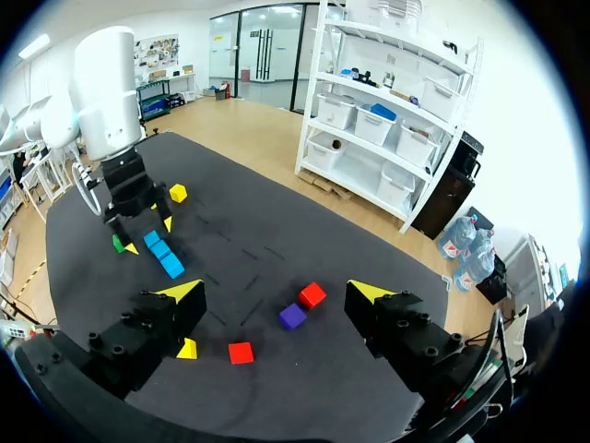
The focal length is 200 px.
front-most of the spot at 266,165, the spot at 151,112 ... The spot at 266,165.
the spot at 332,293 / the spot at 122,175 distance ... 0.39 m.
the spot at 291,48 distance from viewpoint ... 2.33 m.
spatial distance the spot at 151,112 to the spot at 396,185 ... 3.53 m.
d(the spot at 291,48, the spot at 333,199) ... 2.72 m.
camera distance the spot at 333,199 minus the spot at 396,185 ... 0.33 m.
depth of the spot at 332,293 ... 0.32 m.
